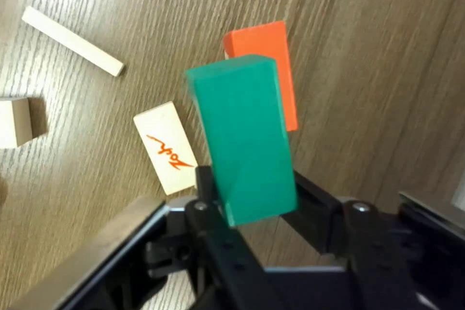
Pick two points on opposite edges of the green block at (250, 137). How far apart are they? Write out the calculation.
Physical span: about 3.0 cm
Edges: (208, 148), (285, 129)
Span in pixels = sqrt((285 - 208)^2 + (148 - 129)^2) = 79 px
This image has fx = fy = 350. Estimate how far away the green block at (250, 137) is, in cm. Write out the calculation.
Distance from the camera = focal length * physical span / span in pixels = 350 * 3.0 / 79 = 13.3 cm
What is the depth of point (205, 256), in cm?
9.7
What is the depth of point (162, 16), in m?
0.237
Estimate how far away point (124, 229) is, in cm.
11.0
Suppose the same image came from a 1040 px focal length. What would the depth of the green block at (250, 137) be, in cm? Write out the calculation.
Distance from the camera = focal length * physical span / span in pixels = 1040 * 3.0 / 79 = 39.5 cm
